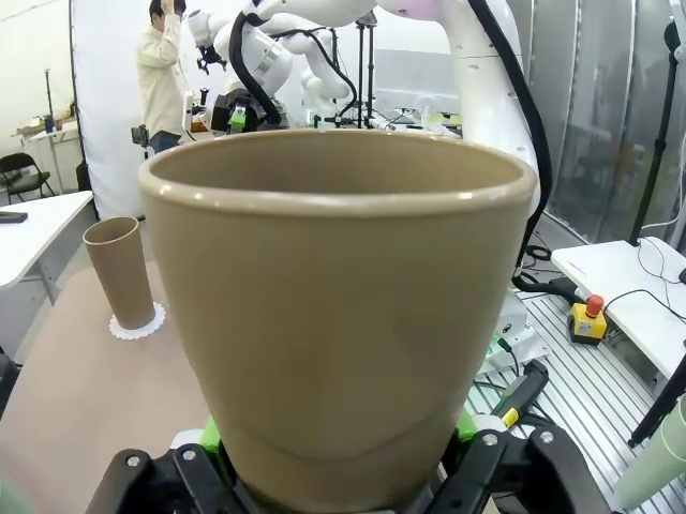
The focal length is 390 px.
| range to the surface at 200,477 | 83 millimetres. |
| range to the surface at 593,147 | 2605 millimetres. |
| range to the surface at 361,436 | 70 millimetres. |
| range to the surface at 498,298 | 68 millimetres. |
